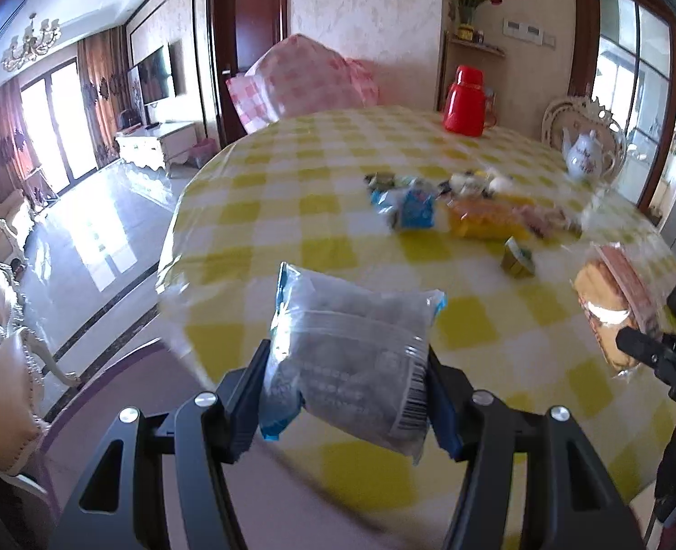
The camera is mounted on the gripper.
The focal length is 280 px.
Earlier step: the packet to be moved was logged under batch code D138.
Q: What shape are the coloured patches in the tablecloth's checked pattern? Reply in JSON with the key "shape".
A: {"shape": "square"}
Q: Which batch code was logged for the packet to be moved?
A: Batch code D138
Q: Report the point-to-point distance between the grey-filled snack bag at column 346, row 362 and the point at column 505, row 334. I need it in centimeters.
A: My estimate is 21.3 centimetres.
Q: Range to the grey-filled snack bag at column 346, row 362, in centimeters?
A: Close to 8.8 centimetres.
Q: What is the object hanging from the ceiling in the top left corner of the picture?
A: It is a chandelier.
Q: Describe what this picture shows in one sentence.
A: A black two-jawed gripper holds a clear plastic packet above a table with a yellow and white checked cloth, with snacks and a red jug on the table and a bright living area behind.
